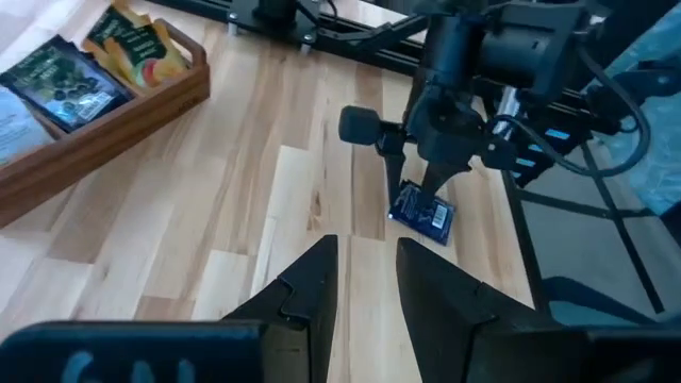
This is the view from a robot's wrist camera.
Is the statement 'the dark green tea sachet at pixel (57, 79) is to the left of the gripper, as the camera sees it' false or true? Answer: true
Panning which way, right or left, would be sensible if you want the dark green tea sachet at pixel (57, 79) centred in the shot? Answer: left
